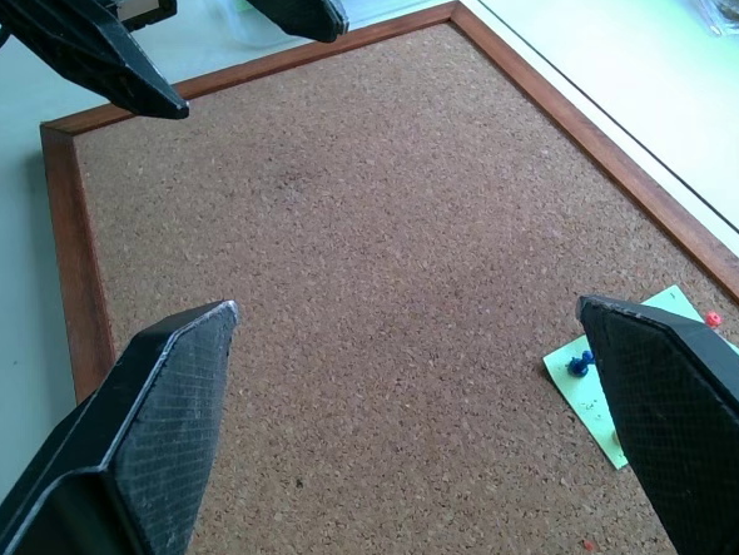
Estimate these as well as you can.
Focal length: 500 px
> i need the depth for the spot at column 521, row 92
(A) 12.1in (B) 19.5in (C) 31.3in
A
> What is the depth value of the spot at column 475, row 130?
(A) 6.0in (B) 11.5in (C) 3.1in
B
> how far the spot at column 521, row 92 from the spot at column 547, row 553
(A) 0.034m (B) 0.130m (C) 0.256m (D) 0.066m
C
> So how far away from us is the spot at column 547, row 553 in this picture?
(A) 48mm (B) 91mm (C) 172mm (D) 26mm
C
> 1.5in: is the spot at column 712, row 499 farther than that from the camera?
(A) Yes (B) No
A
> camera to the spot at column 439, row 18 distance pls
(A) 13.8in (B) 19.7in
A
